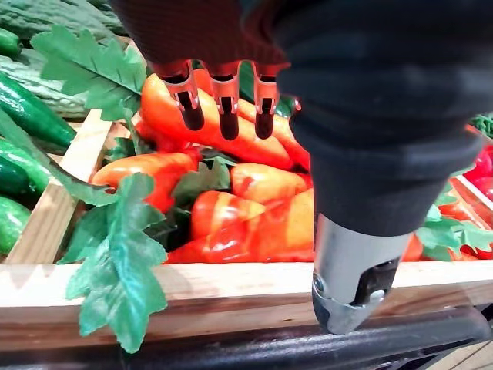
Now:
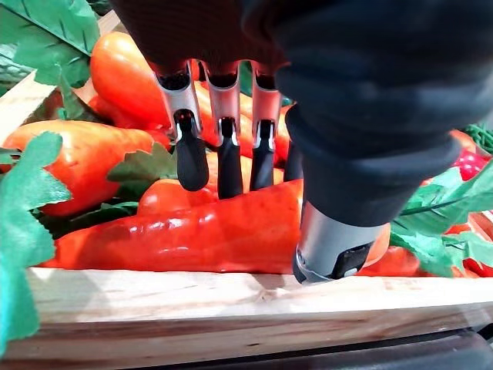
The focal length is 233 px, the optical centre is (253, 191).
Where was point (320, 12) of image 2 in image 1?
on the gripper
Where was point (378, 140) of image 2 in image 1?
on the gripper
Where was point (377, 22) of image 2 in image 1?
on the gripper
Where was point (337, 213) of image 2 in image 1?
on the gripper
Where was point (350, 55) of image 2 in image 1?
on the gripper
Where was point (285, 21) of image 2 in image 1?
on the gripper
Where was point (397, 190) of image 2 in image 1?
on the gripper
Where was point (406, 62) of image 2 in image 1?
on the gripper
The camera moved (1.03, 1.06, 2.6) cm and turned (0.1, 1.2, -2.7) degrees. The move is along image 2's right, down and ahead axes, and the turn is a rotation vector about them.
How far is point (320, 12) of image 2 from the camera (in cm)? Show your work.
In image 1: it moves with the camera, so can't triangulate
Estimated depth: about 4.3 cm
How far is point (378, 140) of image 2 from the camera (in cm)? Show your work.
In image 1: it moves with the camera, so can't triangulate
Estimated depth: about 5.1 cm
